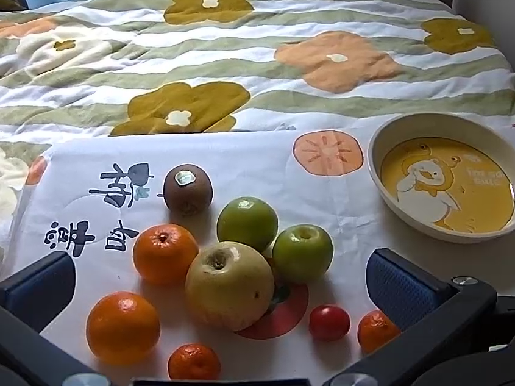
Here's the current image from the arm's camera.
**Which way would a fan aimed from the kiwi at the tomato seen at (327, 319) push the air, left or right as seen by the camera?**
right

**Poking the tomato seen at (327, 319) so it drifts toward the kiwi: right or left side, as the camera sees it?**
right

